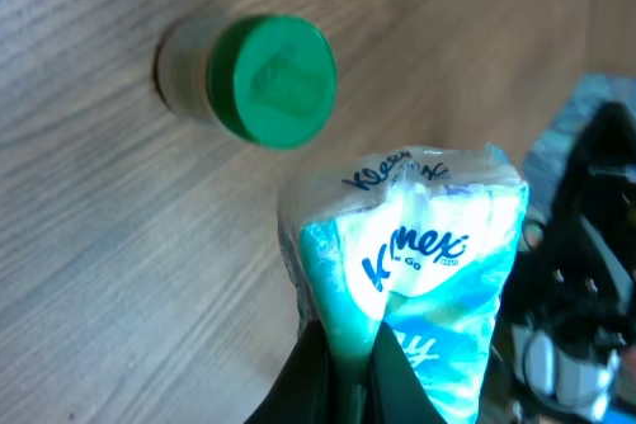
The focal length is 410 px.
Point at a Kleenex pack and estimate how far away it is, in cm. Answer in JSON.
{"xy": [401, 221], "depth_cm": 8.4}
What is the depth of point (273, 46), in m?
0.19
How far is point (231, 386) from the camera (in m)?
0.35
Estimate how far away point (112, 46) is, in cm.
21.8
